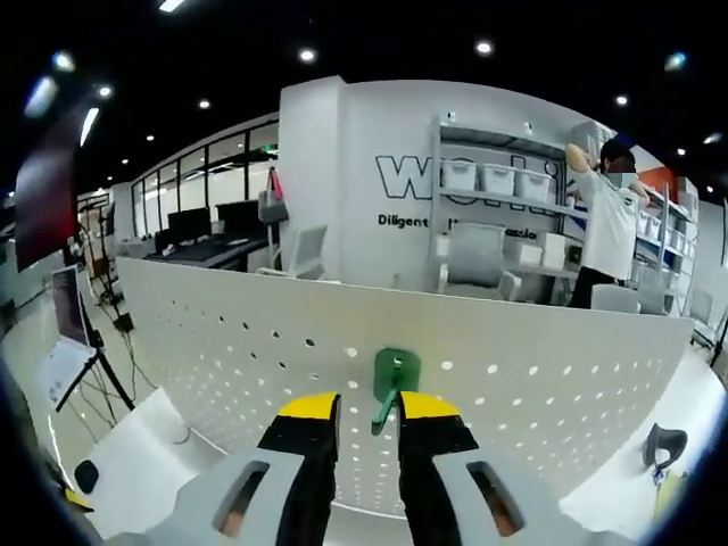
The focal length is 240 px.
Question: Estimate, in the real 3D scene, the distance from the spot at pixel (455, 145) to the spot at pixel (523, 115).
Answer: 3.1 feet.

Question: Tell me if the spot at pixel (565, 321) is farther away than the spot at pixel (270, 217). Reply YES or NO.
Answer: NO.

Question: For this image, determine the depth of the spot at pixel (455, 145).
Answer: 6.7 feet.

Question: Which of the spot at pixel (523, 115) or the spot at pixel (181, 159) is the shorter distance from the camera?
Answer: The spot at pixel (523, 115).

